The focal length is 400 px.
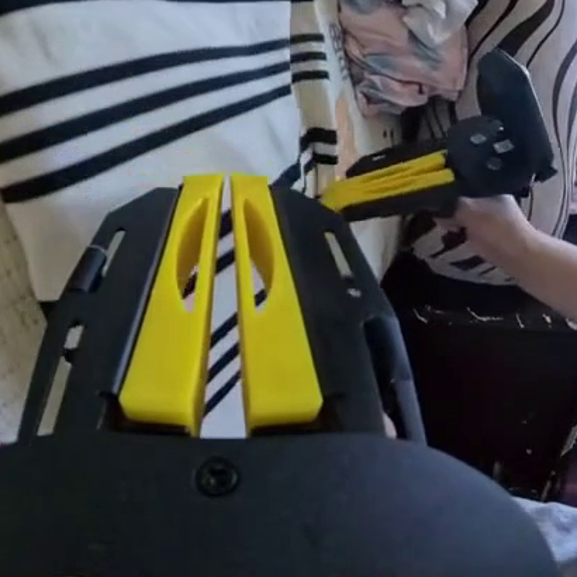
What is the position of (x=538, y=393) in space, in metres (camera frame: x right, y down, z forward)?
(0.442, 0.211, 0.646)

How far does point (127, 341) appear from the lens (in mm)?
73

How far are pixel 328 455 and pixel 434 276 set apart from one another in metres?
0.659

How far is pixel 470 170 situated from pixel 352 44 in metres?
0.242

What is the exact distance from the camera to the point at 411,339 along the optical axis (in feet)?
2.339

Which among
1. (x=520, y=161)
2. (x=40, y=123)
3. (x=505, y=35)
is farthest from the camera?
(x=505, y=35)

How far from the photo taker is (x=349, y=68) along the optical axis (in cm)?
41.4

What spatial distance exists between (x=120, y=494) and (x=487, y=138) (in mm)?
308

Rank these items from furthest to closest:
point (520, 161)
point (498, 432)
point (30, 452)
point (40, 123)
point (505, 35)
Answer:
point (498, 432) > point (505, 35) > point (520, 161) > point (40, 123) > point (30, 452)

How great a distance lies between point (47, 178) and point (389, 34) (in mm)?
423

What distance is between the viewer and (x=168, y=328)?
78mm

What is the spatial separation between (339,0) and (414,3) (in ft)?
0.290

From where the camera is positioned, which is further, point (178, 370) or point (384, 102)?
point (384, 102)

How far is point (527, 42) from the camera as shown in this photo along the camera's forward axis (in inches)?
16.11

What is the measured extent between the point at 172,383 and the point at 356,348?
1.38 inches

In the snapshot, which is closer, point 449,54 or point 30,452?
point 30,452

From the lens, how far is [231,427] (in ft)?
0.930

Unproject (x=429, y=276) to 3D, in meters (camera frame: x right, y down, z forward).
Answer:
(0.243, -0.012, 0.672)

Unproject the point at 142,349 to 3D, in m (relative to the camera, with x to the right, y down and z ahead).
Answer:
(-0.027, 0.013, 0.074)

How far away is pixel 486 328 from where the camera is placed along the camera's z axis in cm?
63.3

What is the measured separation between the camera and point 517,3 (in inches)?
15.55

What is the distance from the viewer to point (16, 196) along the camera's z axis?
0.118 m

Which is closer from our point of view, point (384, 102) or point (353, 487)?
point (353, 487)
